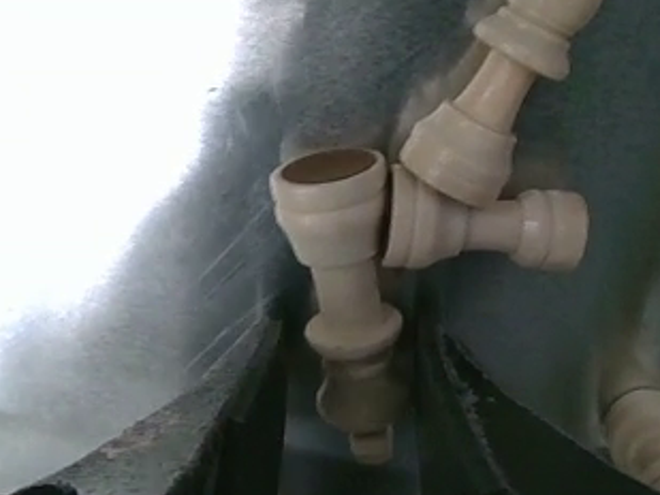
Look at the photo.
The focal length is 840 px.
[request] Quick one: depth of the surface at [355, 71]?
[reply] Close to 13.3 cm.
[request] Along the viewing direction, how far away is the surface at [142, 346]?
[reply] 15.6 cm from the camera.
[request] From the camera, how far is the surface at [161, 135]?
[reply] 13.9 cm from the camera.
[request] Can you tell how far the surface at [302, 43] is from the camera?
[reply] 13.2 cm from the camera.
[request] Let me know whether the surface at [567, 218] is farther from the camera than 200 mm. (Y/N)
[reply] N.
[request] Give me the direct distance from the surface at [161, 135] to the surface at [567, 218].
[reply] Just about 6.7 cm.
